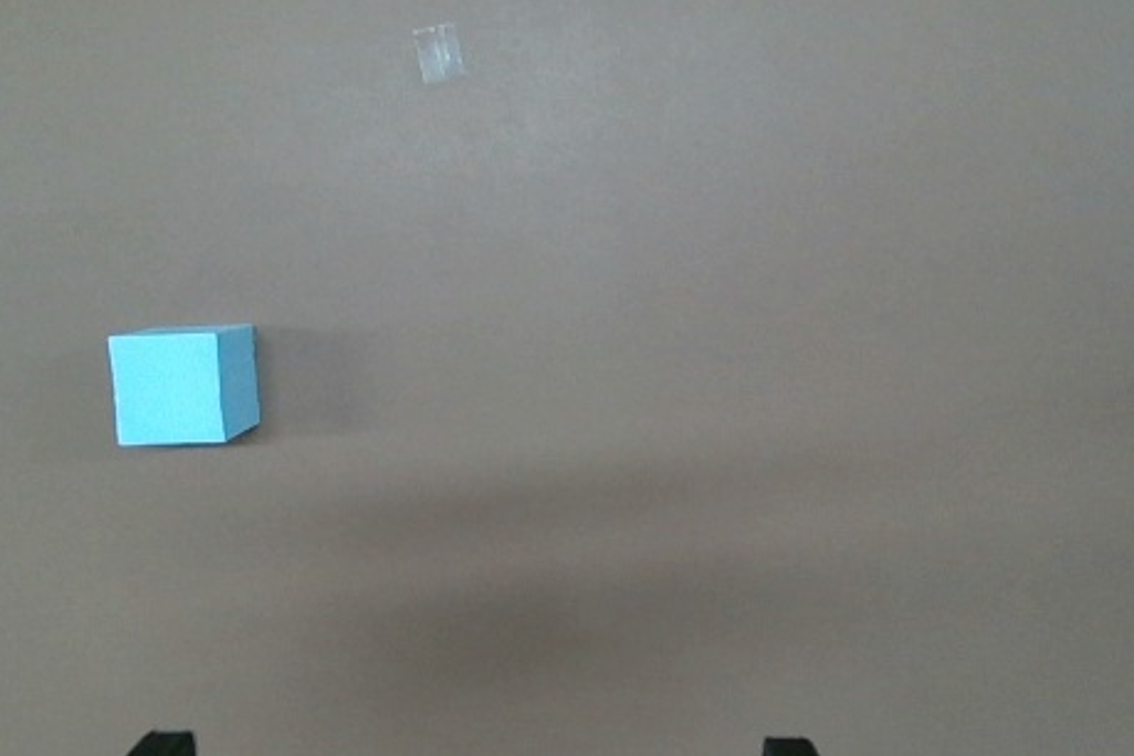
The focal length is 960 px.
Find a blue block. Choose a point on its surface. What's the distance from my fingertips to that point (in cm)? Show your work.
Where the fingertips would meet: at (483, 755), depth ≈ 16.4 cm
Blue block: at (186, 389), depth ≈ 51.4 cm
Ahead = object depth - fingertip depth = 51.4 - 16.4 = 35.0 cm
Right of the fingertips ≈ -18.2 cm
Down from the fingertips ≈ -6.5 cm
Distance = sqrt(ahead^2 + right^2 + down^2) = sqrt(35.0^2 + (-18.2)^2 + (-6.5)^2) = 40.0 cm
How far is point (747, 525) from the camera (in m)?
0.582
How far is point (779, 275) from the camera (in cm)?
55.5
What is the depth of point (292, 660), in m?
0.600
